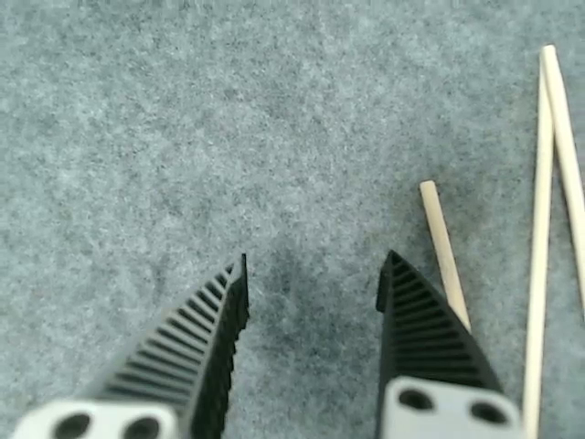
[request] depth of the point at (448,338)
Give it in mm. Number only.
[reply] 93
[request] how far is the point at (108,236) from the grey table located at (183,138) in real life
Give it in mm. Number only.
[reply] 45
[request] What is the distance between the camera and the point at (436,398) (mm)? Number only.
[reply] 75
